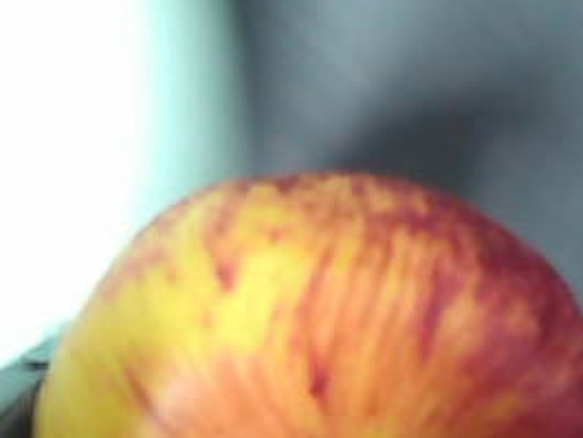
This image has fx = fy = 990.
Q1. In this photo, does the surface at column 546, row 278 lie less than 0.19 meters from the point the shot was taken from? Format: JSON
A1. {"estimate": true}

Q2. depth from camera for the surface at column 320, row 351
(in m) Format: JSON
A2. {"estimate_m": 0.091}

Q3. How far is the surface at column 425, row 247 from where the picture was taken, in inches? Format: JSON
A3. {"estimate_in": 3.8}

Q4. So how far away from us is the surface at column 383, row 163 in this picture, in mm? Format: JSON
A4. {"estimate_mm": 179}

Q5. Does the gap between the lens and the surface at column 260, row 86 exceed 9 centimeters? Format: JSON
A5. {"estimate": true}

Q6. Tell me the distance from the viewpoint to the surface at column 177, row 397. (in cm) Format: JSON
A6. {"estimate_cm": 9.2}

